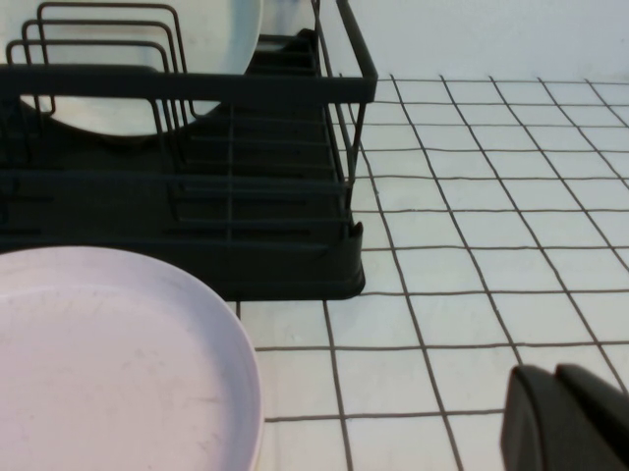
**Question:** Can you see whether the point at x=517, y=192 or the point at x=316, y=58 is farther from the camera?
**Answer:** point at x=316, y=58

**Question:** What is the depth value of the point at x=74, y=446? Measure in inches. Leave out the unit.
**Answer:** 10.4

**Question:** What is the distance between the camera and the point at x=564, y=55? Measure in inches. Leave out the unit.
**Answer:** 22.8

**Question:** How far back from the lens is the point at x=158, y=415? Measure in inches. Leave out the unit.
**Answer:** 10.9

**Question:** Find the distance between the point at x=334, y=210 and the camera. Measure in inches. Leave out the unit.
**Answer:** 15.2

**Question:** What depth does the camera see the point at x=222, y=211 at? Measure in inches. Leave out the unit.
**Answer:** 14.8

